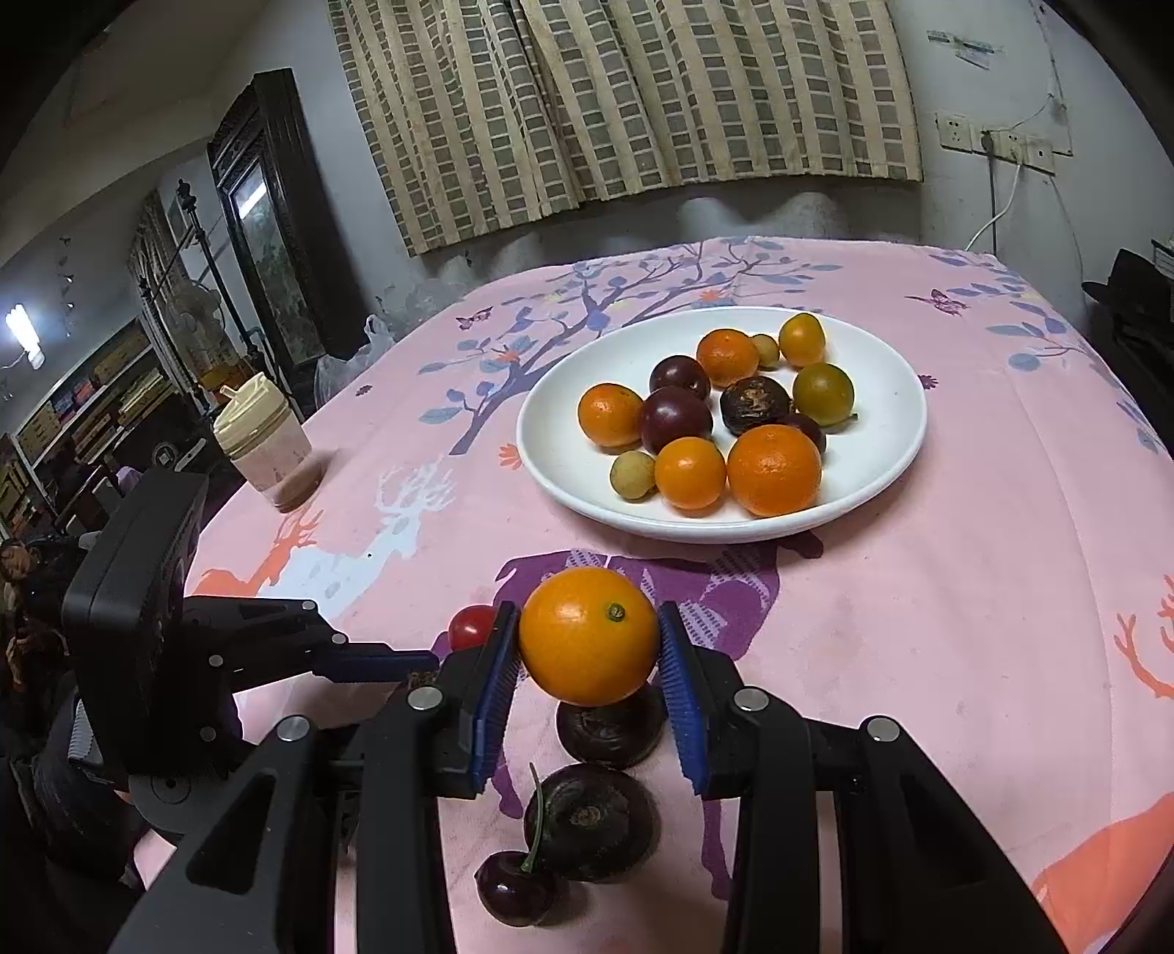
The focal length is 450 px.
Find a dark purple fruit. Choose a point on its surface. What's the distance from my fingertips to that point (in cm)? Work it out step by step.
Where the fingertips would meet: at (593, 624), depth ≈ 12.9 cm
Dark purple fruit: at (679, 369), depth ≈ 26.7 cm
Forward = object depth - fingertip depth = 26.7 - 12.9 = 13.8 cm
Right of the fingertips ≈ 5.4 cm
Down from the fingertips ≈ -11.7 cm
Total distance = √(forward² + right² + down²) = √(13.8² + 5.4² + (-11.7)²) = 18.9 cm
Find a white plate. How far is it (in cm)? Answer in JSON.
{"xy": [874, 448], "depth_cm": 21.6}
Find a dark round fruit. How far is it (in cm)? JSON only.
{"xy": [601, 816], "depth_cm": 11.9}
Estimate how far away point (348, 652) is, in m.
0.18
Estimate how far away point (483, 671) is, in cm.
8.7
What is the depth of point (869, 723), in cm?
6.4
